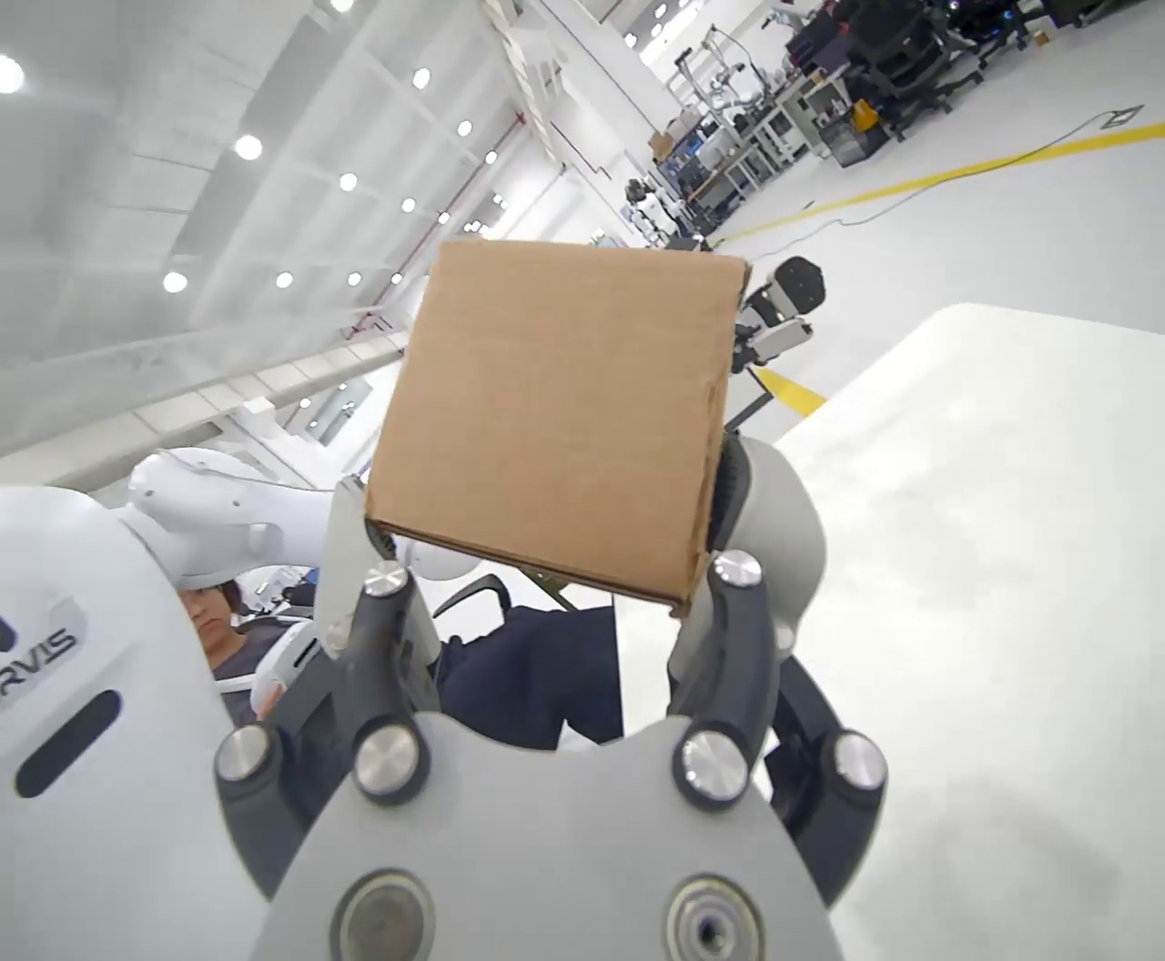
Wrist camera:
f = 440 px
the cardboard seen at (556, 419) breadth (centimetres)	7.7
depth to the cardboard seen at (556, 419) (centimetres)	9.8
